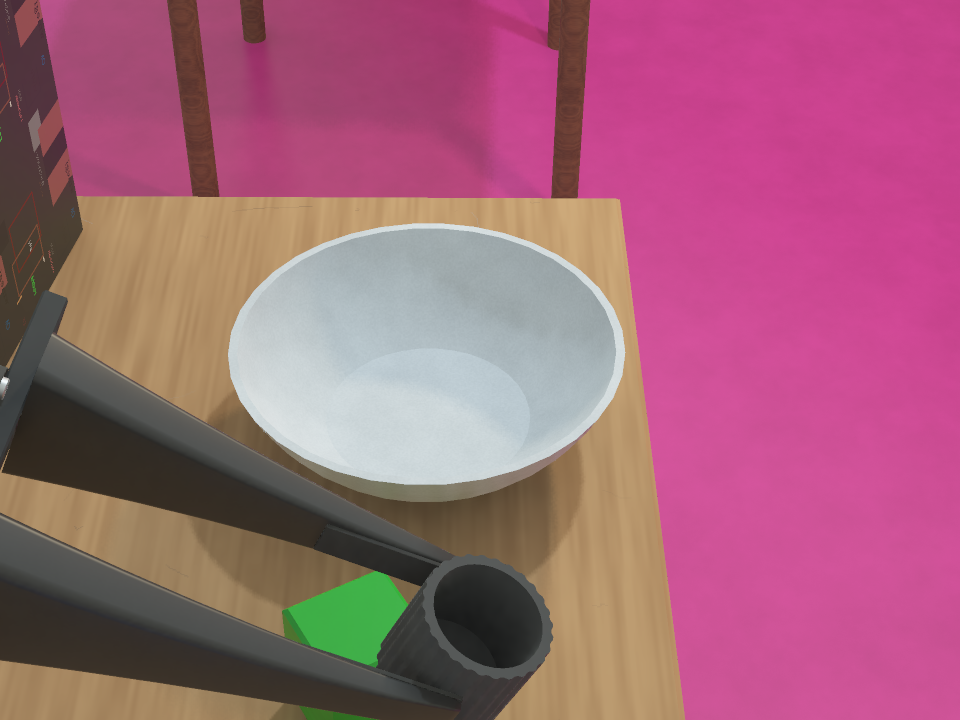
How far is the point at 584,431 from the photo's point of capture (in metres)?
0.504

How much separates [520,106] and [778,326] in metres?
0.470

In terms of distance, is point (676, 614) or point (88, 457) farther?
point (676, 614)

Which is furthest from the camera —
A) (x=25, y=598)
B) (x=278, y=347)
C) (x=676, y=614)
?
(x=676, y=614)

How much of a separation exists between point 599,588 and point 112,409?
211mm

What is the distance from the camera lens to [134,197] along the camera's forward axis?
0.659 metres

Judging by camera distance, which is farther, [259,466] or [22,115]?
[22,115]

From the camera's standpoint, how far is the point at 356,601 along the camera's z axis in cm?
44.9

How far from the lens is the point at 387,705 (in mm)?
337

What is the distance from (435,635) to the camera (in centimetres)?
33.8

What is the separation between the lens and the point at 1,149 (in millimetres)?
555

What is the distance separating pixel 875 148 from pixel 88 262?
1.373 metres

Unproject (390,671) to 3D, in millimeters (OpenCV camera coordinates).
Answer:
(-20, 69, 354)

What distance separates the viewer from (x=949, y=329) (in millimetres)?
1602

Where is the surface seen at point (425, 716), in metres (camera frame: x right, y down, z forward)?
(-0.012, 0.076, 0.341)

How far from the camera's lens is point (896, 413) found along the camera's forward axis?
151.0cm

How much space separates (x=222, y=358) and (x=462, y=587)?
0.808ft
